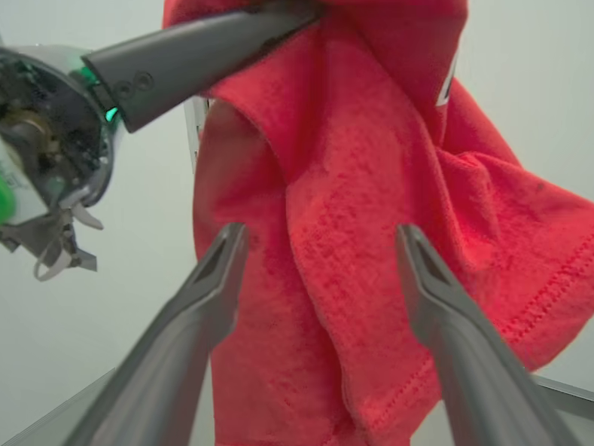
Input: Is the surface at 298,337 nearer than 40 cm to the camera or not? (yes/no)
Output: yes
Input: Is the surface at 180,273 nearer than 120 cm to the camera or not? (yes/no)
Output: yes
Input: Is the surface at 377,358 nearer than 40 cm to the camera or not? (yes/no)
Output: yes
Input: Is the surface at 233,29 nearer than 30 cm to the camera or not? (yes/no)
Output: yes
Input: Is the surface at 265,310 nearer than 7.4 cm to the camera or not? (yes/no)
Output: no
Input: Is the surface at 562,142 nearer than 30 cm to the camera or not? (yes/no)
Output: no
